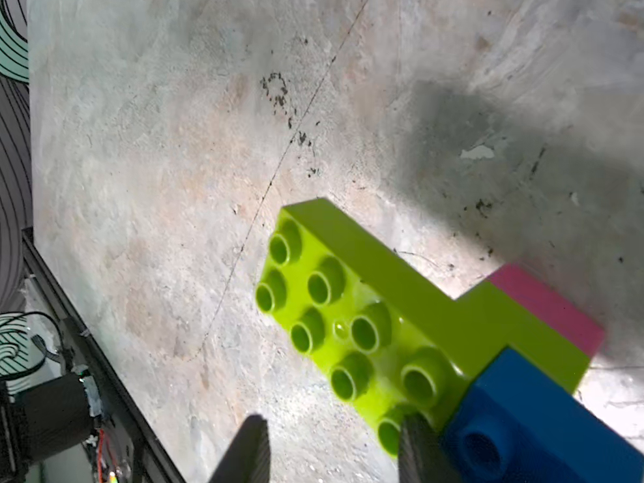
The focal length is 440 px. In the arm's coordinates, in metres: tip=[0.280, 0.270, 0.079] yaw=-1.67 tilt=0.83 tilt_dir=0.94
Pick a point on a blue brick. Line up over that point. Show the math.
Blue brick: at (547, 453)
Where the gripper would land: (360, 417)
Error right in the picture: about 0.040 m
Error up in the picture: about 0.011 m (measured parallel to the ground, though from here the point appears below the landing spot)
Picture right, in the arm's axes = (cos(yaw), sin(yaw)) = (cos(-1.67), sin(-1.67)) = (-0.099, -0.995)
Picture up, in the arm's axes = (-sin(yaw), cos(yaw)) = (0.995, -0.099)
Move = error right * picture right + error up * picture up = 0.040 * (-0.099, -0.995) + 0.011 * (0.995, -0.099) = (0.007, -0.041) m
Target = tip + move = (0.280, 0.270) + (0.007, -0.041) = (0.287, 0.229) m
Length of the move = sqrt(0.007^2 + (-0.041)^2) = 0.042 m
Lined up before the move (within 0.02 m)? 0.042 >= 0.02, so no
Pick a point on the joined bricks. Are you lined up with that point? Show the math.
Joined bricks: at (384, 317)
Where the gripper would land: (360, 417)
Error right in the picture: about 0.007 m
Error up in the picture: about 0.025 m
Picture right, in the arm's axes = (cos(yaw), sin(yaw)) = (cos(-1.67), sin(-1.67)) = (-0.099, -0.995)
Picture up, in the arm's axes = (-sin(yaw), cos(yaw)) = (0.995, -0.099)
Move = error right * picture right + error up * picture up = 0.007 * (-0.099, -0.995) + 0.025 * (0.995, -0.099) = (0.024, -0.009) m
Target = tip + move = (0.280, 0.270) + (0.024, -0.009) = (0.304, 0.261) m
Length of the move = sqrt(0.024^2 + (-0.009)^2) = 0.026 m
Lined up (within 0.02 m)? 0.026 >= 0.02, so no
